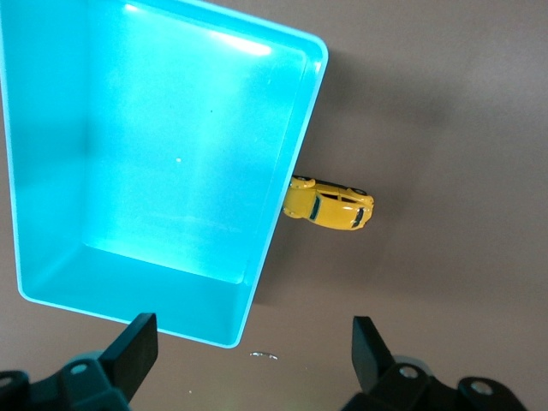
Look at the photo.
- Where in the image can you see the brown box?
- There isn't a brown box in this view.
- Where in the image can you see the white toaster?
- I don't see the white toaster anywhere in the frame.
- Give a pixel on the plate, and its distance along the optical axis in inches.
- The camera can't see the plate from here.
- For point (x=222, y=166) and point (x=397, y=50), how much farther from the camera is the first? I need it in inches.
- 2.3 inches
